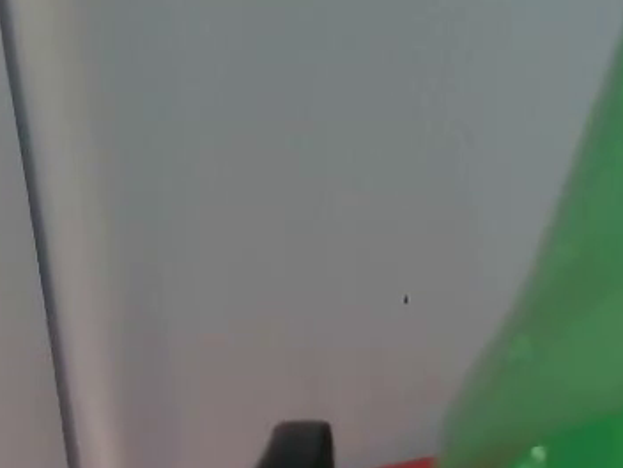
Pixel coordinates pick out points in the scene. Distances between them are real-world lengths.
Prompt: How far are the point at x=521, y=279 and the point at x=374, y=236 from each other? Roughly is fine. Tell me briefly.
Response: ~69 millimetres

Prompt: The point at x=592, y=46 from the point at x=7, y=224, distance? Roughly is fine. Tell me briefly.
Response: approx 194 millimetres

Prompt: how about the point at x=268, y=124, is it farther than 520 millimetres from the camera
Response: no

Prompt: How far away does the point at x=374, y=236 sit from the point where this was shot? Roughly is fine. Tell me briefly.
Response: About 308 millimetres from the camera.

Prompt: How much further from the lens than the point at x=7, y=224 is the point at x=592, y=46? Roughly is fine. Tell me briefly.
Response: Roughly 100 millimetres.

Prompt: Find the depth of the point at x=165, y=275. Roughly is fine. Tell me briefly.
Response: 271 millimetres.

